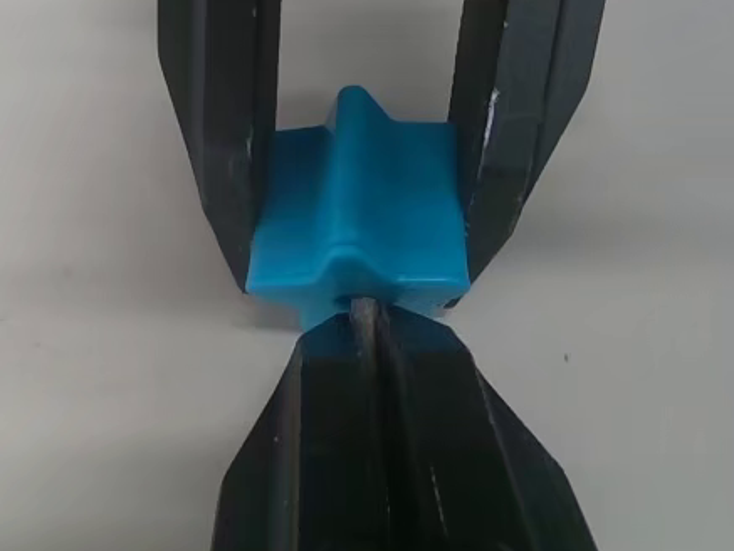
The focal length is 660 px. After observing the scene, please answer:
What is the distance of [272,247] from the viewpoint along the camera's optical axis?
95mm

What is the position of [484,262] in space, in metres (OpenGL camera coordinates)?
(0.017, 0.002, -0.101)

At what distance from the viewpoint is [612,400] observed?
0.114 m

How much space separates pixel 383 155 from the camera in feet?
0.316

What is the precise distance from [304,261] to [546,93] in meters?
0.039

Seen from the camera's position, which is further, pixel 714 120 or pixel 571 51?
pixel 714 120

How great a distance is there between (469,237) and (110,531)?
69mm

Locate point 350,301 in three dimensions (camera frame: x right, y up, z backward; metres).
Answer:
(-0.003, -0.004, -0.096)

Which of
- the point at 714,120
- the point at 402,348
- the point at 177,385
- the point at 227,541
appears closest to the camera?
the point at 227,541

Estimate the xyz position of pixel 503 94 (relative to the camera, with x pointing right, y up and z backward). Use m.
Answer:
(0.017, 0.023, -0.087)

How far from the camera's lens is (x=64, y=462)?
10.0 cm

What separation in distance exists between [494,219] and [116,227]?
6.9 centimetres

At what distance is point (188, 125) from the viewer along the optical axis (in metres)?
0.089

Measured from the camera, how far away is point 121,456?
0.333ft

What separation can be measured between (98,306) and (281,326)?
3.2 cm

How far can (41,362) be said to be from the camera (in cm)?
10.7

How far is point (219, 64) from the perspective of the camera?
0.085 meters

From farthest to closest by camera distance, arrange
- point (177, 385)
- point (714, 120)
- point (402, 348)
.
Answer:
point (714, 120) → point (177, 385) → point (402, 348)

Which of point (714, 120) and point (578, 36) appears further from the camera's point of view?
point (714, 120)

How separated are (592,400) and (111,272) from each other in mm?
86

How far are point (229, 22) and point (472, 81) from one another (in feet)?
0.111

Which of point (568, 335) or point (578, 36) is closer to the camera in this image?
point (578, 36)

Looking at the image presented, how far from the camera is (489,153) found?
3.57 inches
